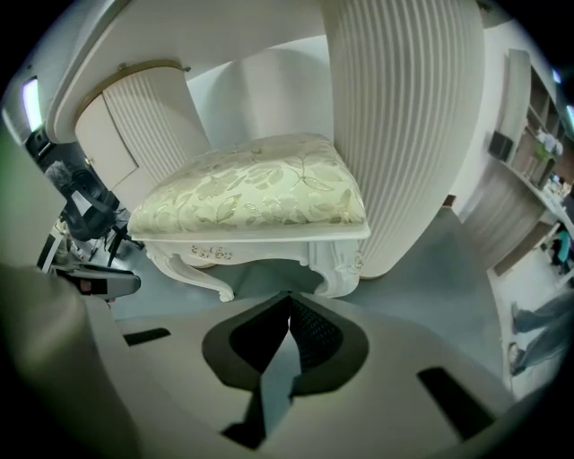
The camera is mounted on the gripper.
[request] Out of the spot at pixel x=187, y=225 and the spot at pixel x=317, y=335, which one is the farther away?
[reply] The spot at pixel x=187, y=225
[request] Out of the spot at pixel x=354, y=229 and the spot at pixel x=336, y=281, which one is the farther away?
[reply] The spot at pixel x=336, y=281
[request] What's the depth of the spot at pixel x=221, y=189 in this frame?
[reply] 11.5 cm
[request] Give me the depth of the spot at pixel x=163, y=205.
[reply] 12.0 cm
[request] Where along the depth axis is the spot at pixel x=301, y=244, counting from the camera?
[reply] 12.6 cm
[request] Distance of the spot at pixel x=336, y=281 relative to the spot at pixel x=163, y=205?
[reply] 21.4 cm
